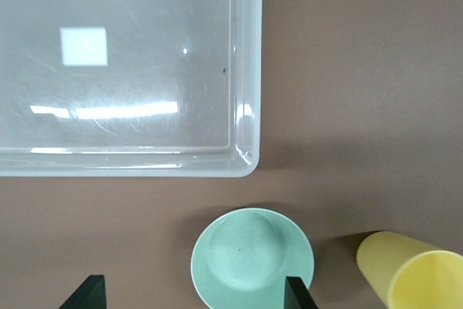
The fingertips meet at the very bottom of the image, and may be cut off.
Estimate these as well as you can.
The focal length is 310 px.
Question: Should the hand be moved left or right to match up with the small yellow plastic cup at column 417, row 277?
Answer: Right.

Question: Tell me the distance from the viewpoint to the small yellow plastic cup at column 417, row 277.
Answer: 0.310 meters.

